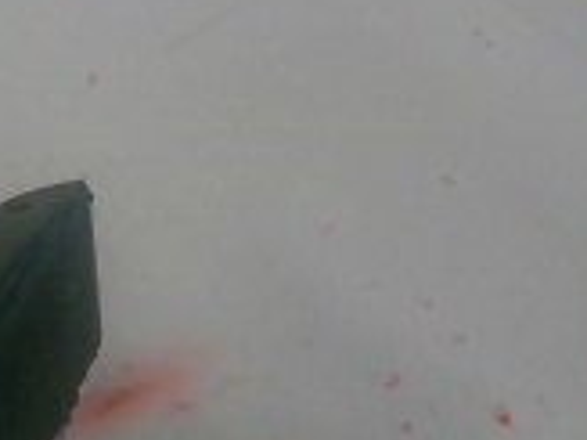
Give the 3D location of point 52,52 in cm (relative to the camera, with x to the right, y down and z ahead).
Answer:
(-6.4, -4.4, 20.6)

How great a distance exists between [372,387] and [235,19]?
12.4 cm

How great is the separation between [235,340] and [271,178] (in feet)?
0.164

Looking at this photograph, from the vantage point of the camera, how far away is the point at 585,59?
29.4 centimetres

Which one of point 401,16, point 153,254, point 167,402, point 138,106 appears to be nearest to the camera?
point 167,402

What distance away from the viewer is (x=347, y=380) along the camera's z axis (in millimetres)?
172

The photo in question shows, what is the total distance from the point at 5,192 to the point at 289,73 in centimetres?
9.3

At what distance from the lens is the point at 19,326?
76mm

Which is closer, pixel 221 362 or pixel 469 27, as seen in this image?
pixel 221 362

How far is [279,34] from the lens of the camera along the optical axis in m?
0.243

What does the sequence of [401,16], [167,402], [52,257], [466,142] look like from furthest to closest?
[401,16] > [466,142] > [167,402] > [52,257]

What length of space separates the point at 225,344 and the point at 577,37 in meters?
0.208

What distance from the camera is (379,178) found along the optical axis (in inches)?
8.49

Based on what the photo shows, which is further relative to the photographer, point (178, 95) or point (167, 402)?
point (178, 95)

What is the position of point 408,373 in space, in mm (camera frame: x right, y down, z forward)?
(26, 35, 178)

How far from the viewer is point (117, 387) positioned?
6.07 inches

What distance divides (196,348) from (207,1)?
121 millimetres

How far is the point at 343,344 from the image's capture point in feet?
0.583

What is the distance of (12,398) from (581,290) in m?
0.175

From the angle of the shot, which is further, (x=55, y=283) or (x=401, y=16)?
(x=401, y=16)

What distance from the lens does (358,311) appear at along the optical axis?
0.607 feet

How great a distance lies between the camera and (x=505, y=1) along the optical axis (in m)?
0.302

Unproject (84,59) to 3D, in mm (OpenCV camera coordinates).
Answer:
(-56, -43, 209)
